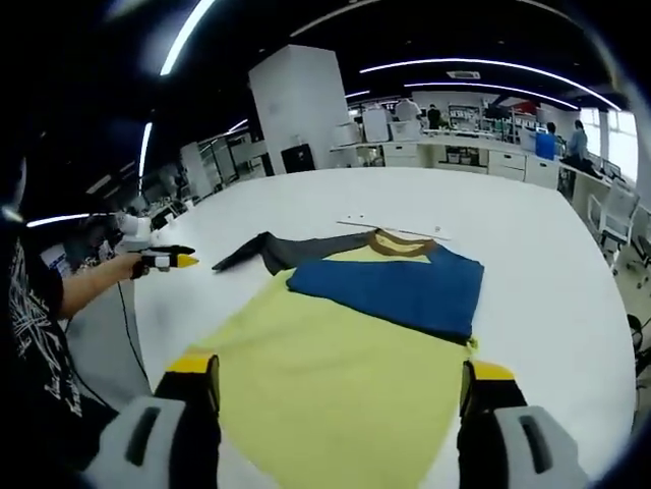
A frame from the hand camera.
How far back from the lens is the brown collar at (402, 242)?
=> 401 millimeters.
What's the range from the camera to the dark grey sleeve at (275, 248)?
=> 478 millimeters.
which one closer to camera, pixel (286, 157) or pixel (485, 129)?
=> Pixel (286, 157).
is pixel (337, 343) further away than 200 millimeters from cam
Yes or no?
=> Yes.
Give the depth of pixel (483, 308) relative to the camera.
=> 243 millimeters.
Find the distance between pixel (215, 166) and the brown collar at (402, 242).
=> 5991 millimeters.
At what distance from the camera does pixel (298, 207) appear?
=> 726 millimeters.
